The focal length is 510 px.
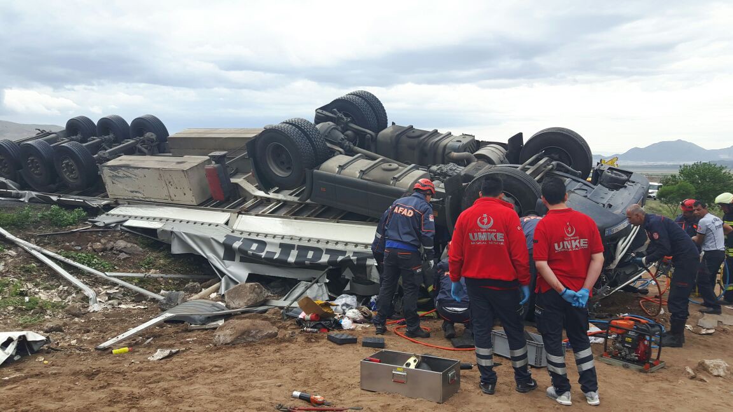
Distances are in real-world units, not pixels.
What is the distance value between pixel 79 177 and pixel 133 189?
1881 millimetres

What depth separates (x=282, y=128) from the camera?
784cm

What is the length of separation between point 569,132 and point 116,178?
7667 mm

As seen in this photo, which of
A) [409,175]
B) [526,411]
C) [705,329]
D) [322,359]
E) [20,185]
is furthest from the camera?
[20,185]

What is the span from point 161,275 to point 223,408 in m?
4.51

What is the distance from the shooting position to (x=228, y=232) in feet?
24.2

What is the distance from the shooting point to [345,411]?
3.17 m

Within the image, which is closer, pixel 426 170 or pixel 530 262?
pixel 530 262

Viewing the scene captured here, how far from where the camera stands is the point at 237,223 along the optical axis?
25.1ft

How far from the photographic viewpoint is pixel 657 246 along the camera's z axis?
5.02 metres

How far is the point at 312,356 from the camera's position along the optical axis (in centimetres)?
443

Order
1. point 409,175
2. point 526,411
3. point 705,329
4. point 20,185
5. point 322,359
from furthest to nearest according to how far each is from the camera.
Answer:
point 20,185, point 409,175, point 705,329, point 322,359, point 526,411

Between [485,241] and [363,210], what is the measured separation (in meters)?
3.69

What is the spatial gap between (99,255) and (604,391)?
23.0 feet

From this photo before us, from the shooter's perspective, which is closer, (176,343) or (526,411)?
(526,411)

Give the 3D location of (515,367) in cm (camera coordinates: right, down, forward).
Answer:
(105, 114, 360)

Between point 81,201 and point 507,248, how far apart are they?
342 inches

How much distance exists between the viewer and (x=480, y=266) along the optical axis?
11.6 ft

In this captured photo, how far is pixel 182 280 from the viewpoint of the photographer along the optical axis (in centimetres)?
751

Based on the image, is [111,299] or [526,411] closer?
[526,411]

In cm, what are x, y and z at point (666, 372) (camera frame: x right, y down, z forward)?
(247, 138, 419)

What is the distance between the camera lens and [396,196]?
6.77 m

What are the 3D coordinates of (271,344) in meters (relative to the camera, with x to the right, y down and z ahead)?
(-0.90, 1.31, 4.83)
